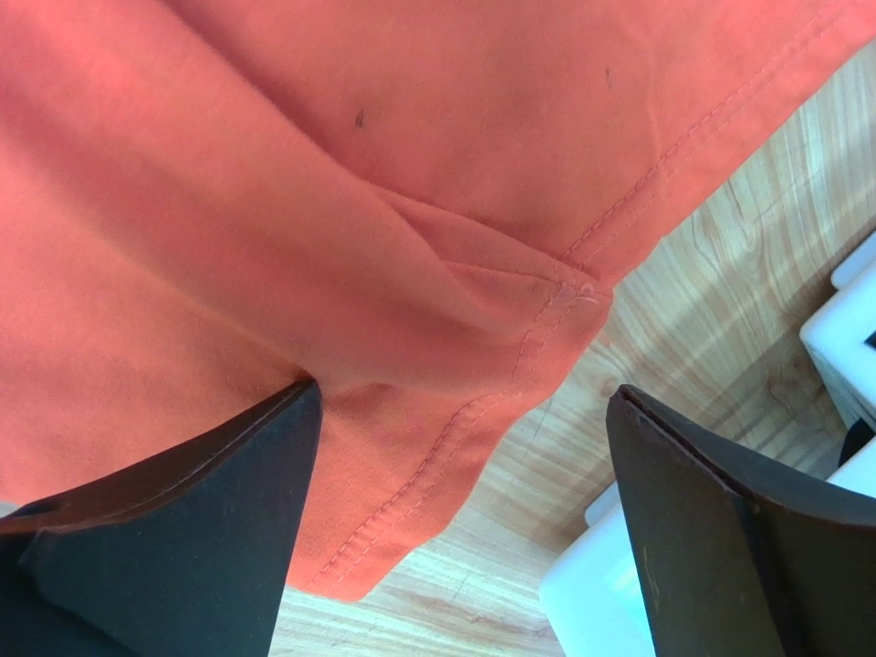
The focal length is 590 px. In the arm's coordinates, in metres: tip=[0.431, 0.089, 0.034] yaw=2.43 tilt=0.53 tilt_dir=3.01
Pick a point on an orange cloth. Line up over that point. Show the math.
Orange cloth: at (233, 194)
Going straight down, the gripper lands at: (445, 374)
Error right in the image ≈ -0.041 m
Error up in the image ≈ 0.056 m
Image right, in the arm's axes = (cos(yaw), sin(yaw)) = (cos(2.43), sin(2.43)) = (-0.757, 0.653)
Image up, in the arm's axes = (-sin(yaw), cos(yaw)) = (-0.653, -0.757)
Move = error right · image right + error up · image up = -0.041 · (-0.757, 0.653) + 0.056 · (-0.653, -0.757) = (-0.006, -0.069) m
Target = tip + move = (0.431, 0.089) + (-0.006, -0.069) = (0.425, 0.020) m
Length of the move = √((-0.006)² + (-0.069)²) = 0.069 m
Lined up before the move (within 0.02 m)? 0.069 ≥ 0.02, so no
